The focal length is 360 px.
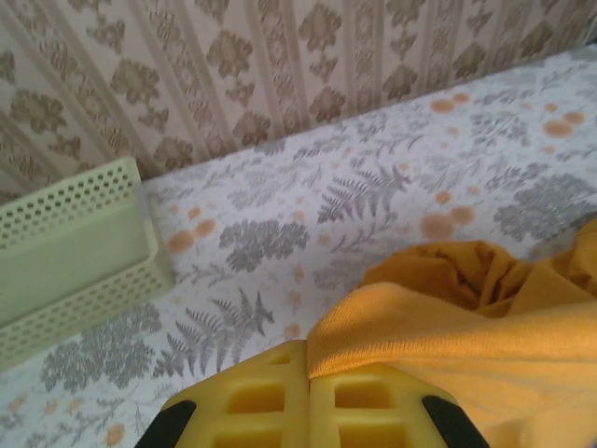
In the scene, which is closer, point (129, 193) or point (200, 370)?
point (200, 370)

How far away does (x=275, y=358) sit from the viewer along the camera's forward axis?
0.266 feet

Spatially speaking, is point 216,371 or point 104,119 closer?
point 216,371

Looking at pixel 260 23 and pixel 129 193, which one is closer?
pixel 260 23

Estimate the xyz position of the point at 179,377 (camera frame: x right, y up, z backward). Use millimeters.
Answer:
(-142, -178, -419)

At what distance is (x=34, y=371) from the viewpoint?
1.465 ft

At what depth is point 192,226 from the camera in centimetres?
55.1

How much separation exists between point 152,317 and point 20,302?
0.666ft

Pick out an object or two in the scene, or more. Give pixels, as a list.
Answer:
- cloth [448, 345]

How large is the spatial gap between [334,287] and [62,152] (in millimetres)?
469

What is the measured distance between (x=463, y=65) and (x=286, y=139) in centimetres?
36.1

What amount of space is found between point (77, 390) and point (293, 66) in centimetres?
53.3

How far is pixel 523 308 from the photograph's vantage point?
1.164ft

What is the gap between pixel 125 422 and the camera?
1.305ft

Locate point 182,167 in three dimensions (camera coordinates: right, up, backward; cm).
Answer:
(-21.4, 10.2, -65.2)

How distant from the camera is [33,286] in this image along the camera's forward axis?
0.516 metres

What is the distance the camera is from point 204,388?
0.226 ft

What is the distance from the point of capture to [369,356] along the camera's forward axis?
0.077 metres
